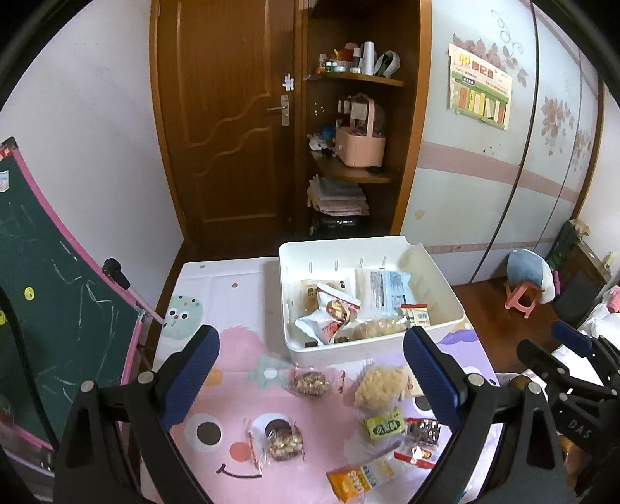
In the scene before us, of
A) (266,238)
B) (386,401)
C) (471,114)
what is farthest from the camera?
(266,238)

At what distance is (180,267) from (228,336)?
4.150ft

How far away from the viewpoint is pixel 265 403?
0.32 metres

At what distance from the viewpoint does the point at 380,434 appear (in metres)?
0.27

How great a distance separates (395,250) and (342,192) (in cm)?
79.2

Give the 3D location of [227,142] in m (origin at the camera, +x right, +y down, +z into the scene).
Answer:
(-0.479, -0.717, 1.226)

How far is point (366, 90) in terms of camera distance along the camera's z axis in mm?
918

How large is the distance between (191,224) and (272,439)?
1.61 metres

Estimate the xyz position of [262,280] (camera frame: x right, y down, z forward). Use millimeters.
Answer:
(-101, 40, 524)

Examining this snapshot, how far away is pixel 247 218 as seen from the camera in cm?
158.8

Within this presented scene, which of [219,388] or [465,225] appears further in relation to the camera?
[465,225]

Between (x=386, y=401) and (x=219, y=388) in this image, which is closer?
(x=386, y=401)

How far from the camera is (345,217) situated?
1211 millimetres

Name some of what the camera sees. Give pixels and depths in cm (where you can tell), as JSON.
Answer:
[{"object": "wooden door", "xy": [232, 135], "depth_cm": 120.5}, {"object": "green chalkboard", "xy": [58, 290]}, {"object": "orange packet", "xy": [358, 479]}, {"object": "nut packet", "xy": [310, 381], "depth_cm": 32.9}, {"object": "white bin", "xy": [371, 343], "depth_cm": 32.6}, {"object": "cartoon tablecloth", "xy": [232, 388], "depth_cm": 33.9}]

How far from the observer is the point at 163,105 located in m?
0.98

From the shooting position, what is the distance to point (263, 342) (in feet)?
1.34

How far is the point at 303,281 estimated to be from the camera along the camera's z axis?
469 millimetres

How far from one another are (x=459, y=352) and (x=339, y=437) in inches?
11.12
